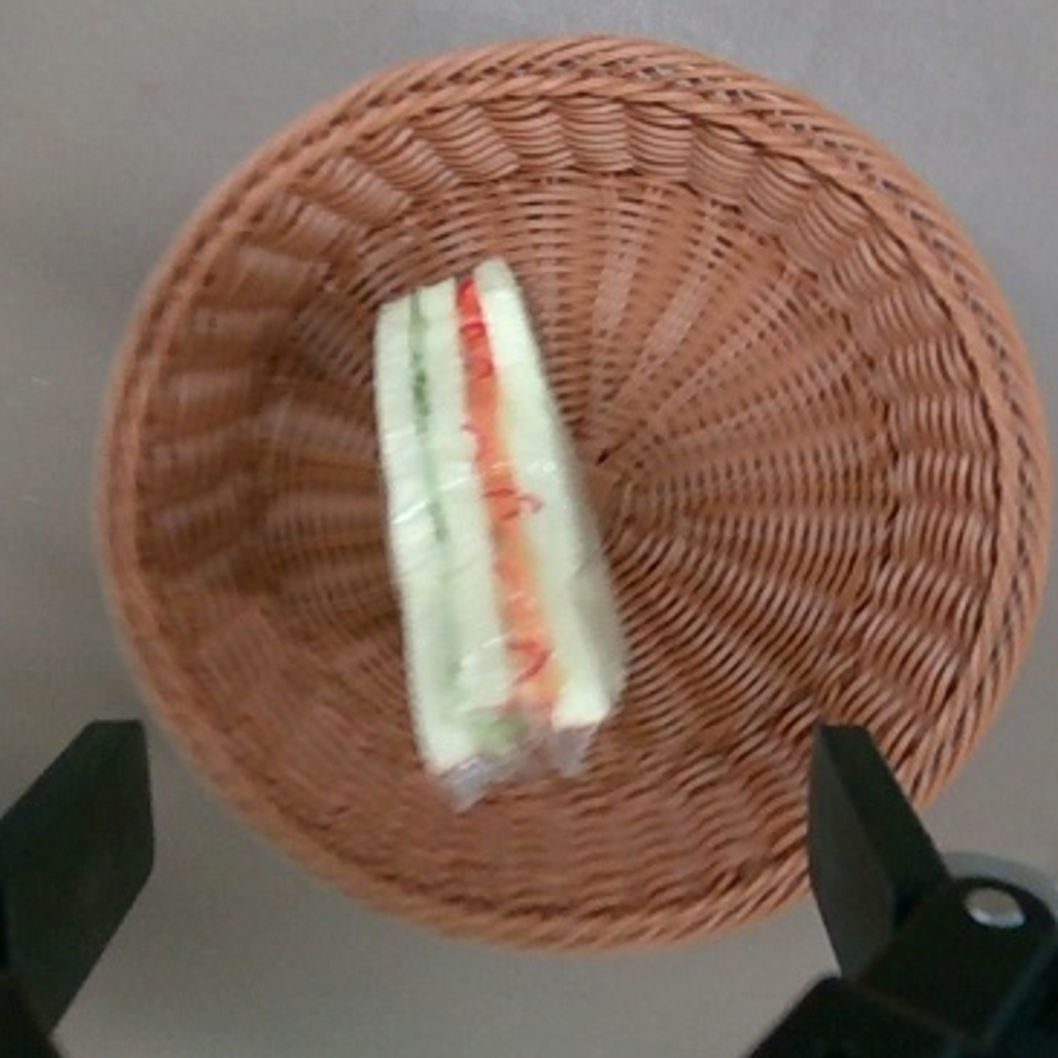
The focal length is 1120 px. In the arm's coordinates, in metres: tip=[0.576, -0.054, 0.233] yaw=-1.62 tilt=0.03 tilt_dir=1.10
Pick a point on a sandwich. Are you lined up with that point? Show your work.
Sandwich: pixel (487, 527)
Going straight down, the gripper lands at: (539, 495)
Error right in the picture ≈ -0.014 m
Error up in the picture ≈ -0.007 m
Picture right, in the arm's axes = (cos(yaw), sin(yaw)) = (cos(-1.62), sin(-1.62)) = (-0.049, -0.999)
Picture up, in the arm's axes = (-sin(yaw), cos(yaw)) = (0.999, -0.049)
Move = error right × picture right + error up × picture up = -0.014 × (-0.049, -0.999) + (-0.007) × (0.999, -0.049) = (-0.006, 0.014) m
New position = tip + move = (0.576, -0.054) + (-0.006, 0.014) = (0.570, -0.040) m
Length of the move = √((-0.006)² + 0.014²) = 0.015 m
Lined up (within 0.02 m)? 0.015 < 0.02, so yes
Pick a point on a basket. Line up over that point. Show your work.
Basket: pixel (854, 255)
Going straight down, the gripper lands at: (539, 495)
Error right in the picture ≈ 0.096 m
Error up in the picture ≈ 0.062 m
Picture right, in the arm's axes = (cos(yaw), sin(yaw)) = (cos(-1.62), sin(-1.62)) = (-0.049, -0.999)
Picture up, in the arm's axes = (-sin(yaw), cos(yaw)) = (0.999, -0.049)
Move = error right × picture right + error up × picture up = 0.096 × (-0.049, -0.999) + 0.062 × (0.999, -0.049) = (0.057, -0.099) m
New position = tip + move = (0.576, -0.054) + (0.057, -0.099) = (0.633, -0.153) m
Length of the move = √(0.057² + (-0.099)²) = 0.114 m
Lined up already (within 0.02 m)? 0.114 ≥ 0.02, so no
